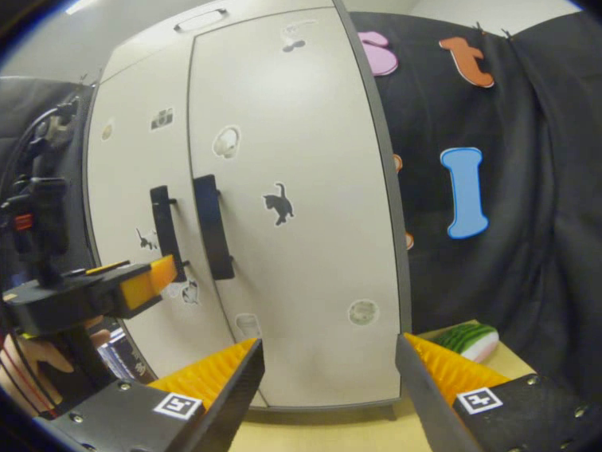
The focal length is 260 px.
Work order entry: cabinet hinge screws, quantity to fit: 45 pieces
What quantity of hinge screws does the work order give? The work order gives 45 pieces.
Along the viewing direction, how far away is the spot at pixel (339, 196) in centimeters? 30.2 centimetres
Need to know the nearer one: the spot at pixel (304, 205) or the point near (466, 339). The spot at pixel (304, 205)
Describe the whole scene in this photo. A white two-door cabinet with dark handles and small stickers stands on a pale yellow surface. Black curtains hang behind it, with colorful letter shapes on the right. Black gripper parts with orange pads reach in from the bottom and the left.
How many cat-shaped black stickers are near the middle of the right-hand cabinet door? There is one black cat sticker there.
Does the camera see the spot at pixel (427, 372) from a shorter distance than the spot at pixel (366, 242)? Yes
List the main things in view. White cabinet, stickers, black curtains, colorful letters, striped green object, orange-padded grippers
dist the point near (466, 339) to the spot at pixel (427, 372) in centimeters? 51.2 centimetres
